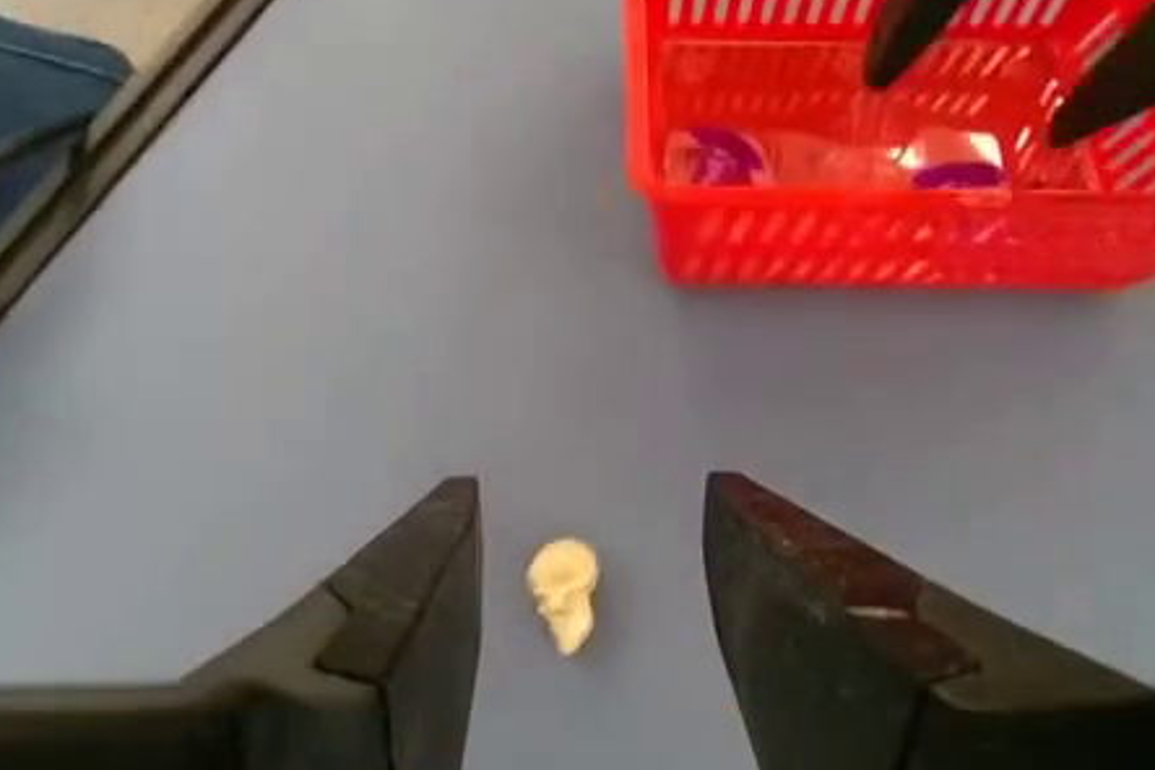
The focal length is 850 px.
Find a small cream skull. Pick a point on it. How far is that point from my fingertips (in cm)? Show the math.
Where the fingertips would meet: pixel (597, 532), depth ≈ 10.9 cm
Small cream skull: pixel (565, 594), depth ≈ 19.1 cm
Forward = object depth - fingertip depth = 19.1 - 10.9 = 8.2 cm
Right of the fingertips ≈ 0.1 cm
Down from the fingertips ≈ 2.8 cm
Total distance = √(forward² + right² + down²) = √(8.2² + 0.1² + 2.8²) = 8.7 cm
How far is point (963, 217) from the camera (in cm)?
18.2
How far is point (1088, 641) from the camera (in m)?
0.193
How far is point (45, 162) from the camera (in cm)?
25.0
